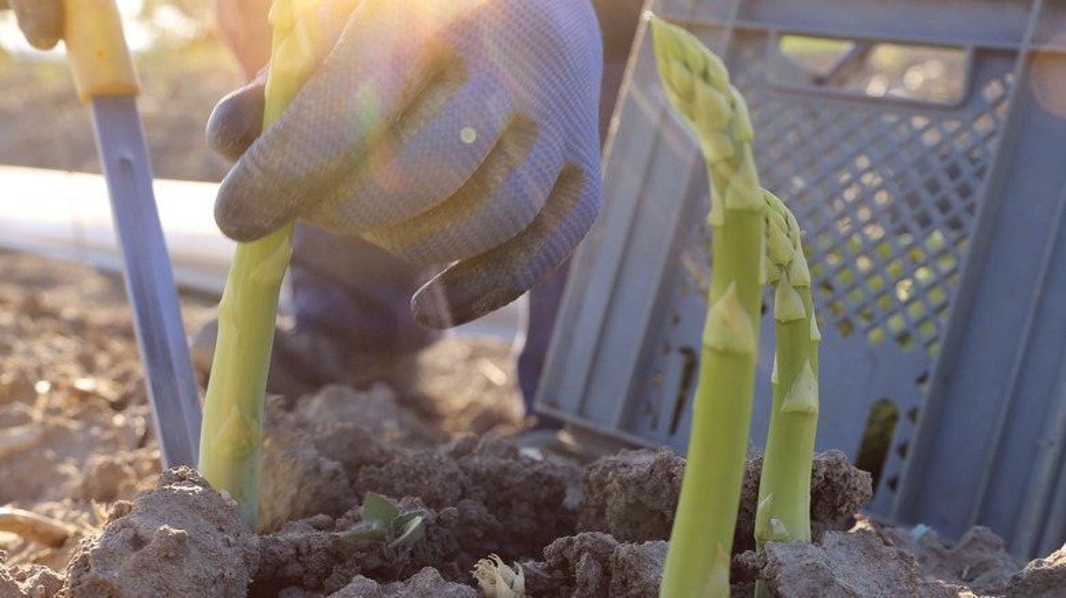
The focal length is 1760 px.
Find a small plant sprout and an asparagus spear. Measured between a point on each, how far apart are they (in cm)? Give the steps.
Small plant sprout: pixel (387, 529), depth ≈ 66.3 cm
Asparagus spear: pixel (789, 388), depth ≈ 59.8 cm
Gap in the image plane ≈ 15.3 cm
Depth gap = 66.3 - 59.8 = 6.5 cm
Straight-line distance = √(gap in the image plane² + depth gap²) = √(15.3² + 6.5²) = 16.6 cm
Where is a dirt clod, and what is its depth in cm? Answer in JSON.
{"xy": [632, 494], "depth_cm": 68.6}
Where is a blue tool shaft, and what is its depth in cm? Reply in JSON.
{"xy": [149, 279], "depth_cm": 76.1}
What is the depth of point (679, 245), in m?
0.975
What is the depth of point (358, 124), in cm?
61.0
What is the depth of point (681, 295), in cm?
97.5
